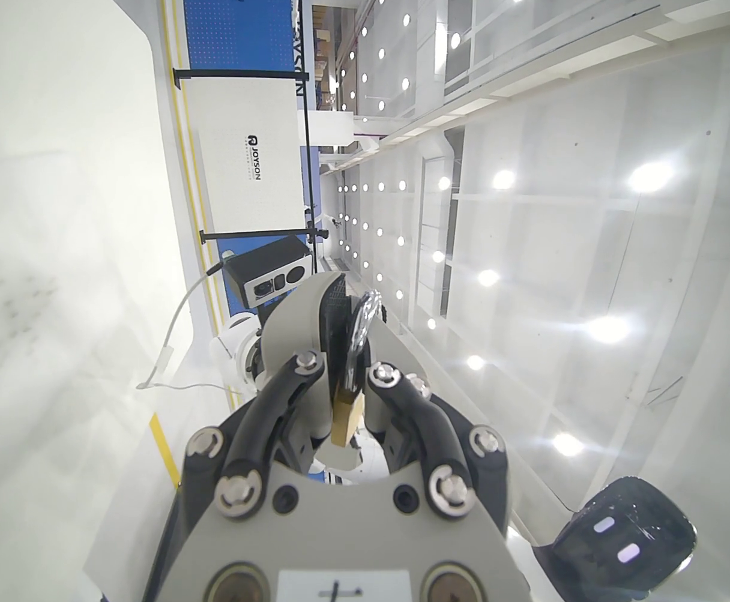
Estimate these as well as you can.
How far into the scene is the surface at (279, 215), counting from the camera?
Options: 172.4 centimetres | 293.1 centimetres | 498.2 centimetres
293.1 centimetres
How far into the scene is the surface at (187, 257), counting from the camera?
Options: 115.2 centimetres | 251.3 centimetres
251.3 centimetres
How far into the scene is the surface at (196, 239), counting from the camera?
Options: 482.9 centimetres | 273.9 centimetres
273.9 centimetres
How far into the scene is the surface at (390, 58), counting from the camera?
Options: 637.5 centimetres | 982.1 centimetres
982.1 centimetres
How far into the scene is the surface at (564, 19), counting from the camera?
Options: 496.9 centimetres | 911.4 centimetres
496.9 centimetres
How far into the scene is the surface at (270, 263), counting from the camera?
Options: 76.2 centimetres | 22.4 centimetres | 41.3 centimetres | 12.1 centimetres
22.4 centimetres
